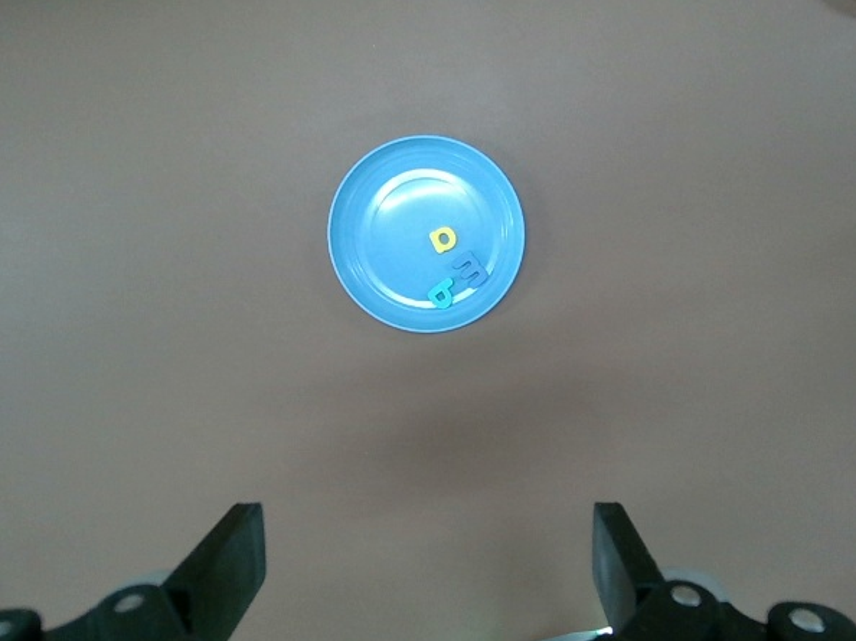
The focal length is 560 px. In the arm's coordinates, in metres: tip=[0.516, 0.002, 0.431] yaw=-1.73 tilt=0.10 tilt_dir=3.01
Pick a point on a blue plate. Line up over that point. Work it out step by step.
Blue plate: pixel (427, 225)
Where the gripper would land: (454, 286)
Offset right in the image ~ -0.026 m
Offset up in the image ~ 0.064 m
Image right, in the arm's axes = (cos(yaw), sin(yaw)) = (cos(-1.73), sin(-1.73)) = (-0.159, -0.987)
Image up, in the arm's axes = (-sin(yaw), cos(yaw)) = (0.987, -0.159)
Move = offset right * image right + offset up * image up = -0.026 * (-0.159, -0.987) + 0.064 * (0.987, -0.159) = (0.067, 0.015) m
Target = tip + move = (0.516, 0.002) + (0.067, 0.015) = (0.583, 0.017) m
Length of the move = sqrt(0.067**2 + 0.015**2) = 0.069 m
Already lined up (within 0.02 m)? 0.069 >= 0.02, so no
